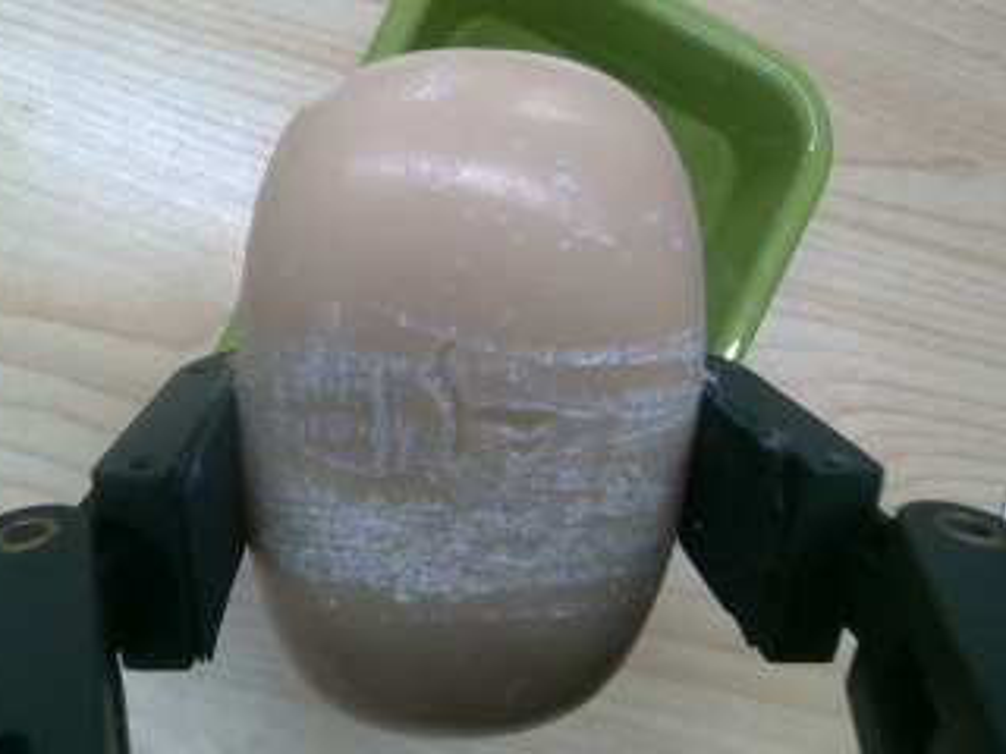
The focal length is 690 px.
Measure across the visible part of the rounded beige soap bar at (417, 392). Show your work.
True size ≈ 5.1 cm
Edge pixels: (237, 392), (699, 392)
Apparent size = 699 − 237 = 462 px
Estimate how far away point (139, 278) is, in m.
0.159
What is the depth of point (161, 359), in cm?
15.9
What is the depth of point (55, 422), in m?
0.159
